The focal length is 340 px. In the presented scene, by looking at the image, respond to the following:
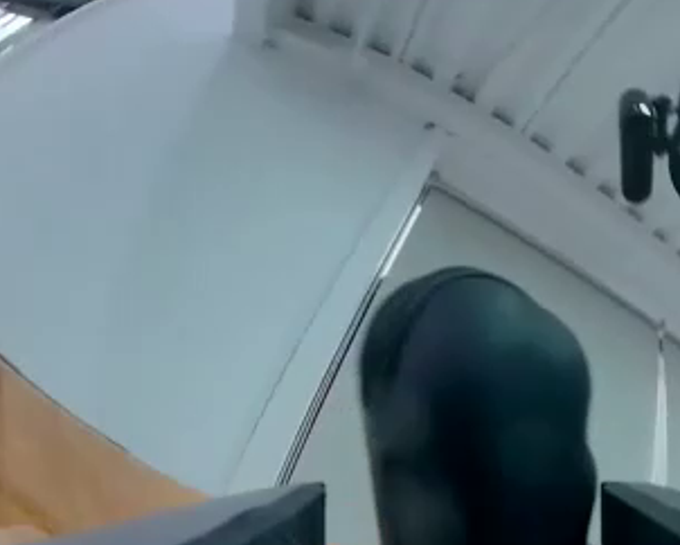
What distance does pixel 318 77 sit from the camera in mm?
1615

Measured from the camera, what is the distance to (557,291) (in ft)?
4.78

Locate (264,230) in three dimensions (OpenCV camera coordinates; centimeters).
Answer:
(-23.9, -13.2, 113.6)

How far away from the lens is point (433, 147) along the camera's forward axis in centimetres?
152.3

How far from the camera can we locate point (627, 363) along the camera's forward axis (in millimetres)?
1293

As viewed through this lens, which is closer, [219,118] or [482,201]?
[219,118]

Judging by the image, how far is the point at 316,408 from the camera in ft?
3.29

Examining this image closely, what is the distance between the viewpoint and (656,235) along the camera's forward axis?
1467 mm

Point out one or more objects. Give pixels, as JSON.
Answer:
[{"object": "case", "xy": [478, 492]}]

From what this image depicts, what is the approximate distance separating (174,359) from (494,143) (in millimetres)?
1534

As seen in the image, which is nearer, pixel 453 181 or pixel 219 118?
pixel 219 118

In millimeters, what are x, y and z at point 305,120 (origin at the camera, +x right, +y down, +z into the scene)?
(-166, -625, 1436)

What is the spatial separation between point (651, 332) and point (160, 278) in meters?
2.42

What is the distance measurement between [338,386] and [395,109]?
1.30 m

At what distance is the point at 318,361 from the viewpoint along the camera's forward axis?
3.049ft

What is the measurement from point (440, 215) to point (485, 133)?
0.46m

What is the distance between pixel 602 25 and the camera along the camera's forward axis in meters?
1.01
